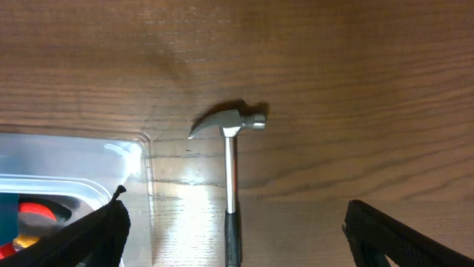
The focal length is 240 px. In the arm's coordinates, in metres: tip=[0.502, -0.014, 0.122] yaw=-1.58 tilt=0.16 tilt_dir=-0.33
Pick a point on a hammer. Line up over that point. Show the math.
Hammer: pixel (231, 122)
Spot straight below the gripper: (228, 135)
Offset right in the image ~ 0.003 m
Offset up in the image ~ 0.012 m
Image right, in the arm's axes = (cos(yaw), sin(yaw)) = (cos(-1.58), sin(-1.58)) = (-0.009, -1.000)
Image up, in the arm's axes = (-sin(yaw), cos(yaw)) = (1.000, -0.009)
Move = offset right * image right + offset up * image up = 0.003 * (-0.009, -1.000) + 0.012 * (1.000, -0.009) = (0.012, -0.003) m
Goal = tip + move = (0.502, -0.014) + (0.012, -0.003) = (0.514, -0.017) m
Distance to move = sqrt(0.012**2 + (-0.003)**2) = 0.012 m
Lined up already (within 0.02 m)? 0.012 < 0.02, so yes
